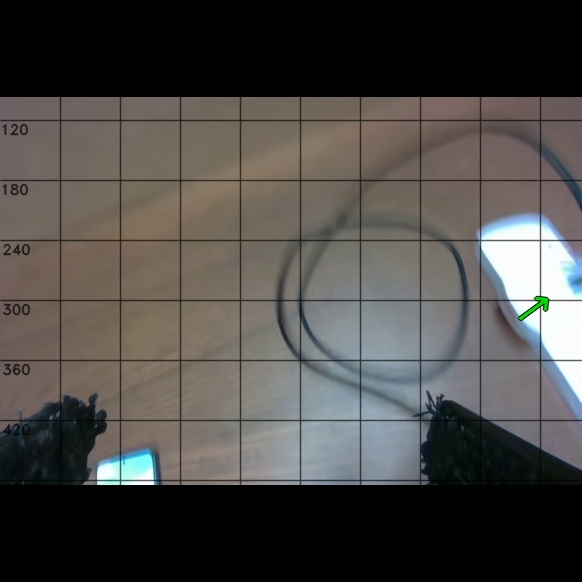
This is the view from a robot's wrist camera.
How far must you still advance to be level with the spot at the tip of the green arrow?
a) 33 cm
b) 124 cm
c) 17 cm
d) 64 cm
c) 17 cm
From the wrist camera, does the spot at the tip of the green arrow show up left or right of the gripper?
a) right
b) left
a) right
